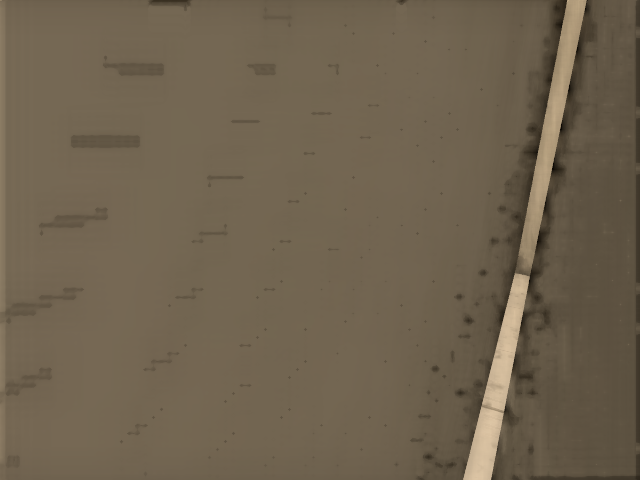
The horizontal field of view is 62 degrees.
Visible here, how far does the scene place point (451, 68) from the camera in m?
0.238

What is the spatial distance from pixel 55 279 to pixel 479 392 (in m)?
1.232

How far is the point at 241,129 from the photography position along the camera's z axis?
0.089m

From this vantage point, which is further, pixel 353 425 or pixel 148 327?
pixel 353 425

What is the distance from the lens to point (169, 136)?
73mm

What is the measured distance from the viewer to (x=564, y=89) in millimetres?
1909

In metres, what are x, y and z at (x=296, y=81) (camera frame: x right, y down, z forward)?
(-0.005, -0.031, 0.104)

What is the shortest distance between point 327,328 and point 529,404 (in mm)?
137

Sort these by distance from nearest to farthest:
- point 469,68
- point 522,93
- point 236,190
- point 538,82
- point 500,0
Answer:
point 236,190 → point 469,68 → point 500,0 → point 522,93 → point 538,82

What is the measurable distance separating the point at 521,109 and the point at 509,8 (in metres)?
0.350

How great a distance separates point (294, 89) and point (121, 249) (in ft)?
0.168

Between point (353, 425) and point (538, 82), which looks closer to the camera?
point (353, 425)

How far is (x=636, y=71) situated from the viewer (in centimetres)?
10.0

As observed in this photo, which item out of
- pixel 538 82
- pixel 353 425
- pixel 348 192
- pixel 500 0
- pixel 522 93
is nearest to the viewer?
pixel 348 192

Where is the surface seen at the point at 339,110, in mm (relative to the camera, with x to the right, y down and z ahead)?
(5, -31, 127)

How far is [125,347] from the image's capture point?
72 millimetres

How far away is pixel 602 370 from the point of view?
7.2 centimetres

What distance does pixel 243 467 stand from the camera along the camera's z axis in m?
0.114

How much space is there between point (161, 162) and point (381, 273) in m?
0.130

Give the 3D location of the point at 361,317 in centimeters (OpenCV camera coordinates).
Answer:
(1.4, 2.6, 17.8)

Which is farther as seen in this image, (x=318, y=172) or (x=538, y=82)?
(x=538, y=82)

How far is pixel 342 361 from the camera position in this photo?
16.8cm
